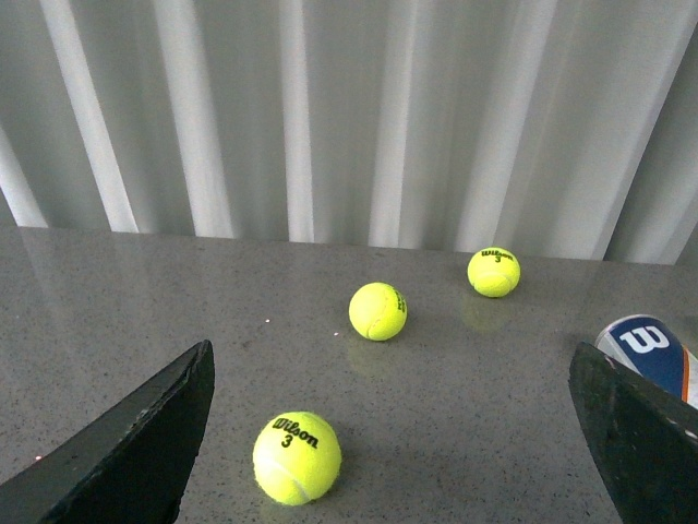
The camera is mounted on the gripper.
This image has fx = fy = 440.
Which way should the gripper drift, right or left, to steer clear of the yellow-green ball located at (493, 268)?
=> left
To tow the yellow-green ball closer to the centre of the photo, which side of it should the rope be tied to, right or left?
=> left
